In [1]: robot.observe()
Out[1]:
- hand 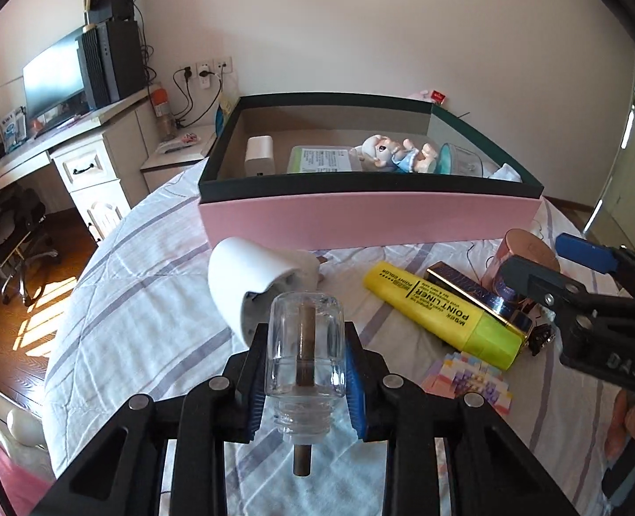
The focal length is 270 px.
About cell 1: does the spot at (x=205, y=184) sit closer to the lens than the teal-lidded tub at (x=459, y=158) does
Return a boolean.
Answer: True
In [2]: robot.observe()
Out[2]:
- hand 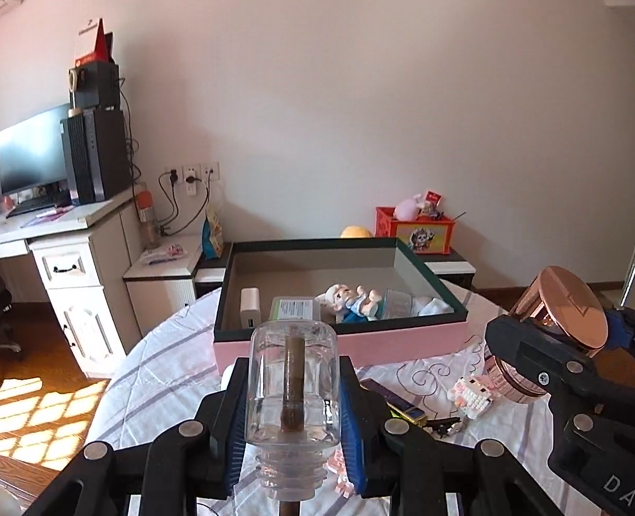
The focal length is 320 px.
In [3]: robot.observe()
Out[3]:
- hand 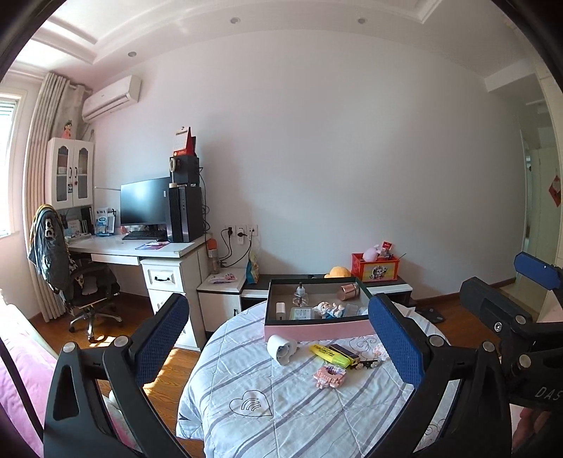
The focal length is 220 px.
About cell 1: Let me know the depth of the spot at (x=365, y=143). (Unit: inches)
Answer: 9.2
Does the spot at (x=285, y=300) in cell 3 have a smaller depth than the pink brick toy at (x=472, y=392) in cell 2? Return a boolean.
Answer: False
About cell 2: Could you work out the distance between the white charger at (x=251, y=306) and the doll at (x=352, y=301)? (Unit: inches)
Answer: 4.6
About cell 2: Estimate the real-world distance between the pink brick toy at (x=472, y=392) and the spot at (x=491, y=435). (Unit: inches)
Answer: 1.9
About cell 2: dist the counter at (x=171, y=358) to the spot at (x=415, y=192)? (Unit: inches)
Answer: 55.9
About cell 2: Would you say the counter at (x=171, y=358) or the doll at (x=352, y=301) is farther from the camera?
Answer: doll
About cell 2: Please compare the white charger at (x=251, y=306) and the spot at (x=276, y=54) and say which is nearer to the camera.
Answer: white charger at (x=251, y=306)
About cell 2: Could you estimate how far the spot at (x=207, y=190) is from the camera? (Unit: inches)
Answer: 54.0
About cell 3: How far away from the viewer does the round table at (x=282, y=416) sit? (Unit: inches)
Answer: 9.4
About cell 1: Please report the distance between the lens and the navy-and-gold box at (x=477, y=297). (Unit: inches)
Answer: 5.4
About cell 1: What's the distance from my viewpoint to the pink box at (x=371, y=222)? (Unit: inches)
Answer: 6.9
